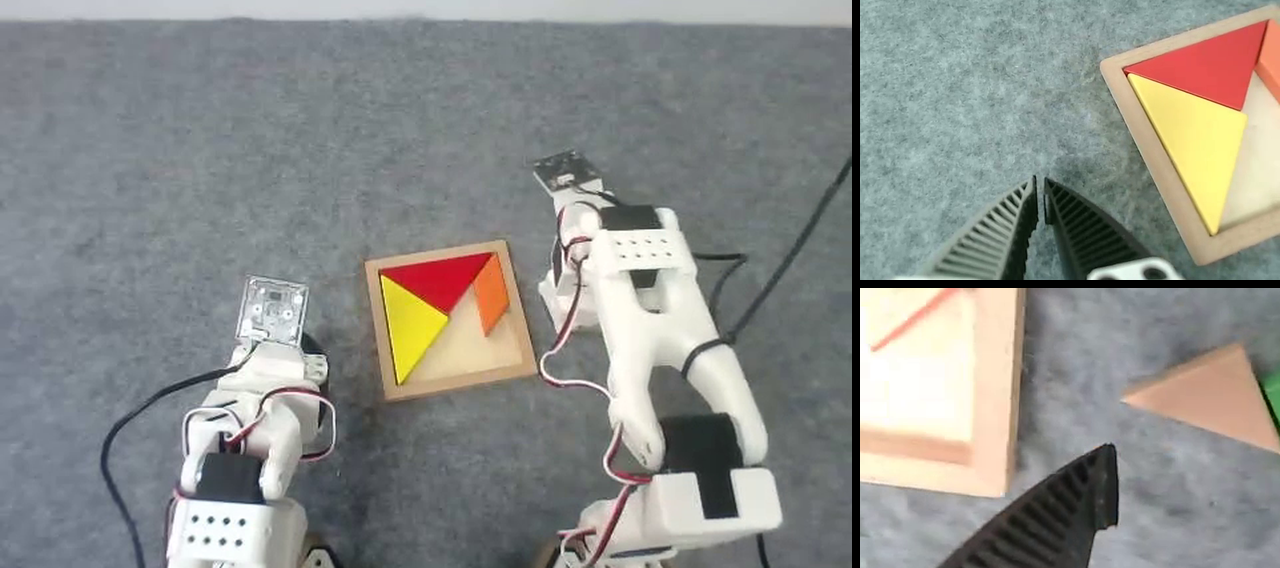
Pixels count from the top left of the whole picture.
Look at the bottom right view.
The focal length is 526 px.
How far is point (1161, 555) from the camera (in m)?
0.168
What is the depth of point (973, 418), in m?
0.141
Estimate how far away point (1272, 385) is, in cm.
13.6
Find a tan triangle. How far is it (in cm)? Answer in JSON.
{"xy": [1214, 398], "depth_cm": 13.7}
